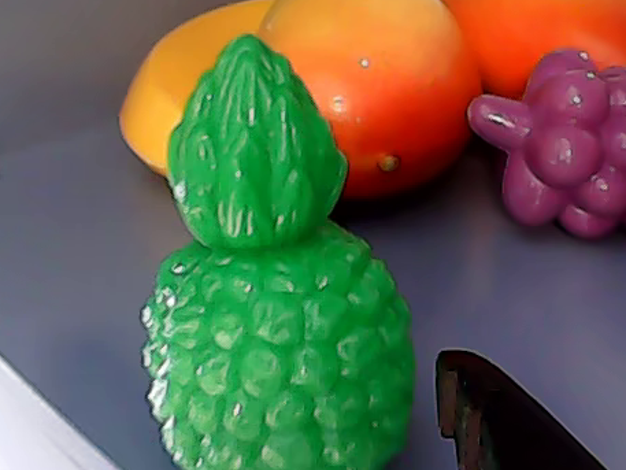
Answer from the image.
> depth of the mango at (x=571, y=13)
(in cm)
About 26cm
> depth of the orange fruit at (x=366, y=67)
(in cm)
About 22cm
> depth of the green pineapple at (x=277, y=355)
(in cm)
About 12cm
